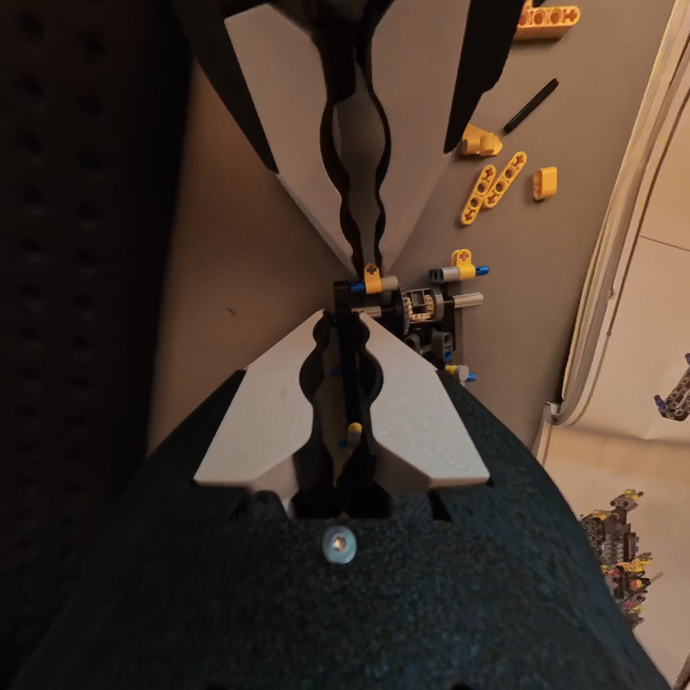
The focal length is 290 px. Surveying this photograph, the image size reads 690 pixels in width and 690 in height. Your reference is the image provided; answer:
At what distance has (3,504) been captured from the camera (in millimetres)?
164

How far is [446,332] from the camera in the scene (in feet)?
0.521

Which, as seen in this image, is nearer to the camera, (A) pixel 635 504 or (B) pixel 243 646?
(B) pixel 243 646

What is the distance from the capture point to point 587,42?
0.486ft

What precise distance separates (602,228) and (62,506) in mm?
354

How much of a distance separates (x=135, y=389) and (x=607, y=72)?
30.7 cm

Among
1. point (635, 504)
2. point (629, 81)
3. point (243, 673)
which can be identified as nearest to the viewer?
point (243, 673)

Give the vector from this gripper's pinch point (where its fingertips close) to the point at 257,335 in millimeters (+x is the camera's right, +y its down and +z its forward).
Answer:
(-51, 9, 20)

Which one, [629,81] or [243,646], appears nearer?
[243,646]

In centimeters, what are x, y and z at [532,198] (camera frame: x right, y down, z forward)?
(10.7, -8.3, 16.4)

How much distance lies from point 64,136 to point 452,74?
0.160m

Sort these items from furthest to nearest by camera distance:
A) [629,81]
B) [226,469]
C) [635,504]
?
[635,504] → [629,81] → [226,469]

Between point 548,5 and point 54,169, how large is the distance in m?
0.248

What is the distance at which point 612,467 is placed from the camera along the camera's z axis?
20.3 cm

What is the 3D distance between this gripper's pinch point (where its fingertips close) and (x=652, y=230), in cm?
18.5

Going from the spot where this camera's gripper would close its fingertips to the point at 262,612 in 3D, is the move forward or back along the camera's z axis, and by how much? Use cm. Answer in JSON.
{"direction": "back", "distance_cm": 11.0}

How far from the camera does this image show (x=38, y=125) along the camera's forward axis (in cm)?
12.5

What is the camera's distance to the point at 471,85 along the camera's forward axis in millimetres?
84

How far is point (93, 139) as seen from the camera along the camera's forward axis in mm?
128

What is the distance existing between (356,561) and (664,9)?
278mm

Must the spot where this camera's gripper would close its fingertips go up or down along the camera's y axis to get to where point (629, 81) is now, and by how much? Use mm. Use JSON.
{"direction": "up", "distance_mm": 124}

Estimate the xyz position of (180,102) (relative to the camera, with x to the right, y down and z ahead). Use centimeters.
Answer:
(-8.0, -11.8, 14.1)

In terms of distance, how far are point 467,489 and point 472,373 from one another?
0.136m

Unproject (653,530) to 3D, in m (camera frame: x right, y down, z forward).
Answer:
(0.234, 0.141, 0.219)

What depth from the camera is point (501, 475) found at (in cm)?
6.4

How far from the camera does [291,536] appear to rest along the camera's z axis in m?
0.051

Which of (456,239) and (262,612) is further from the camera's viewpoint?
(456,239)
